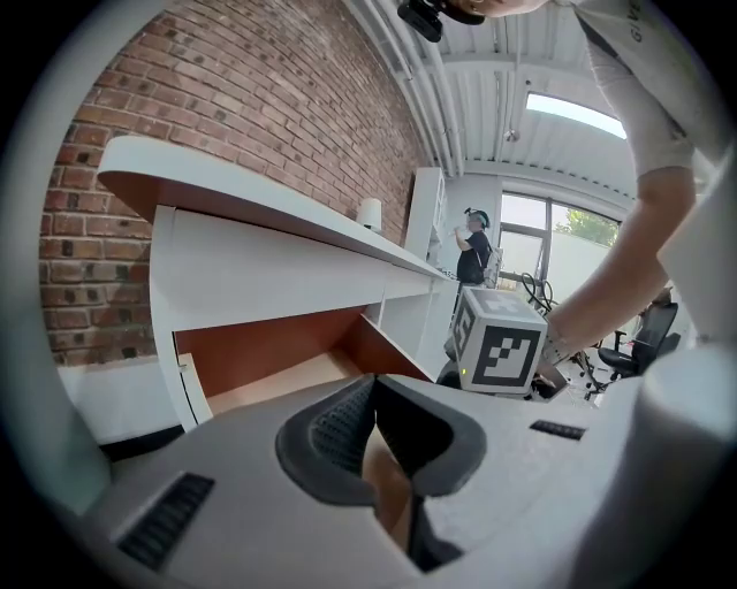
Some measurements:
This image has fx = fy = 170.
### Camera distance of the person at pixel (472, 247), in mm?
approx. 1530 mm

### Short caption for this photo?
Gripper view beside an open white cabinet

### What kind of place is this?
An indoor room with a brick wall

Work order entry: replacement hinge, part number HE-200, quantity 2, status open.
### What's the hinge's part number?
The hinge's part number is HE-200.

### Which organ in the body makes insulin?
The pancreas

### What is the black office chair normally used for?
It is used for sitting on, usually at a desk.

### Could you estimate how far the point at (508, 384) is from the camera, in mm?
approx. 114 mm

